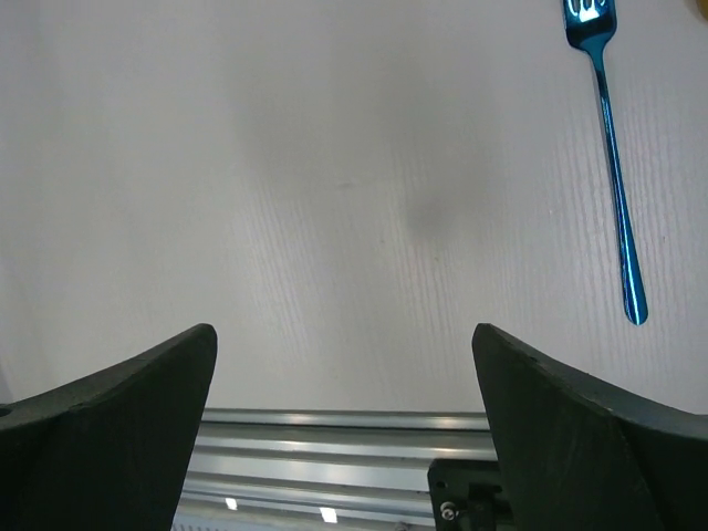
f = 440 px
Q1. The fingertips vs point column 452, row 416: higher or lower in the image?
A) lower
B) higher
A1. B)

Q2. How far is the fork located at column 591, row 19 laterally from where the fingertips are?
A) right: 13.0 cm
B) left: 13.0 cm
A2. A)

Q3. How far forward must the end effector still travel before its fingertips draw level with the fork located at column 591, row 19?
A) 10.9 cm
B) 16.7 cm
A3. B)

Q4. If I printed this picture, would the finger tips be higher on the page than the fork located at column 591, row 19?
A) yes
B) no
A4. B)

